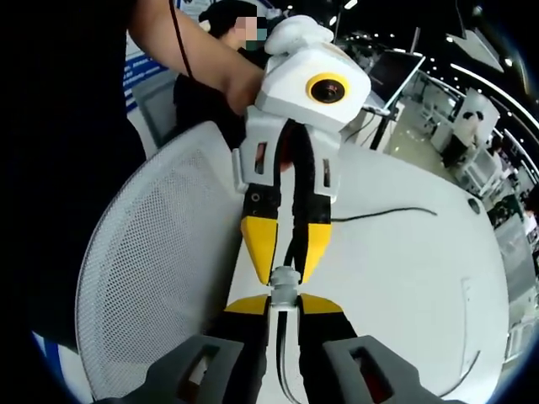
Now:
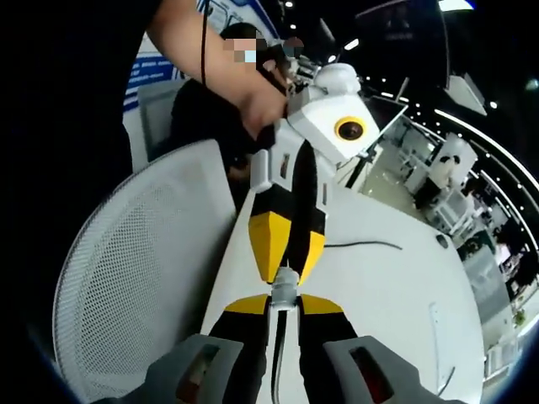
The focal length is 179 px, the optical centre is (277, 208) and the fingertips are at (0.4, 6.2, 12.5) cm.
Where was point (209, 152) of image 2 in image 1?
[208, 135]
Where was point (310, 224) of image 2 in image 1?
[307, 215]
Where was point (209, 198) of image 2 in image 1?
[216, 182]
